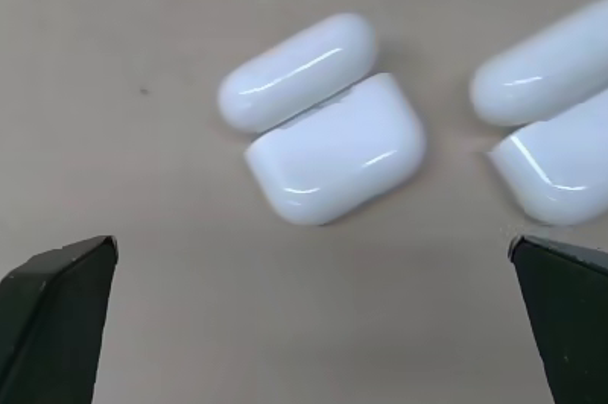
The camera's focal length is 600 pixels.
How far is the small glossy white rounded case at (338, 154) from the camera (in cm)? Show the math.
True size ≈ 4.8 cm
Opposite edges: (265, 195), (414, 114)
Size in pixels = √((414 - 265)² + (195 - 114)²) = 170 px
Distance from the camera = focal length · true size / size in pixels = 600 · 4.8 / 170 = 16.9 cm
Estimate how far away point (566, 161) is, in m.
0.156
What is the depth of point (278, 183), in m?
0.172
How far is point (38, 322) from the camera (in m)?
0.069
